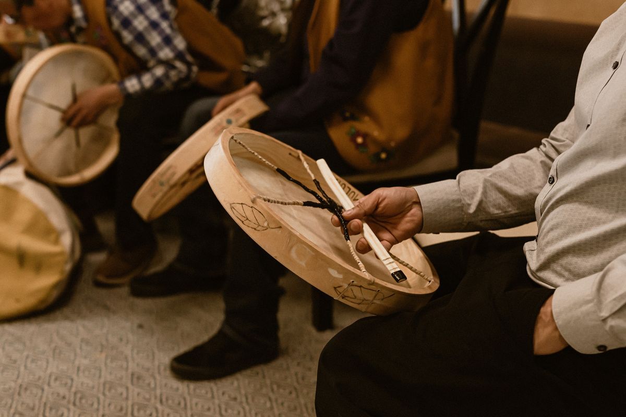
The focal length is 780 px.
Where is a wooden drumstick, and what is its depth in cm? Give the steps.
Location: (366, 228)
Endpoints: (317, 159), (401, 281)
Apparent size = √((401 - 317)² + (281 - 159)²) = 148 px
Actual size ≈ 21.2 cm
Depth = focal length × actual size / apparent size = 780 × 21.2 / 148 = 111.7 cm
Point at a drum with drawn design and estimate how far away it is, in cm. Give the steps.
Location: (307, 225)
Endpoints: (212, 148), (414, 309)
Apparent size = √((414 - 212)² + (309 - 148)²) = 258 px
Actual size ≈ 35.8 cm
Depth = focal length × actual size / apparent size = 780 × 35.8 / 258 = 108.2 cm
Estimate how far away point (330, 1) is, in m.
1.60
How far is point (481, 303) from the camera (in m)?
1.02
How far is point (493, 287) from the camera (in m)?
1.04
